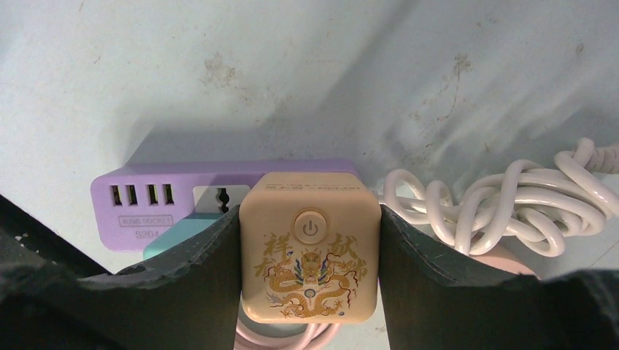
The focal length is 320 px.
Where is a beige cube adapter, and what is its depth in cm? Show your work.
Pixel: (310, 211)
Edge pixels: (241, 247), (378, 247)
Size in the image = 378 - 241 = 137 px
Real size: about 5.4 cm
Distance = focal length * real size / size in the image = 320 * 5.4 / 137 = 12.6 cm
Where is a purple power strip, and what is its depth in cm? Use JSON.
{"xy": [134, 220], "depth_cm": 18.5}
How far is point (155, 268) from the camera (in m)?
0.08
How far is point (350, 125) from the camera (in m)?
0.20
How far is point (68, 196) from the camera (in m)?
0.21
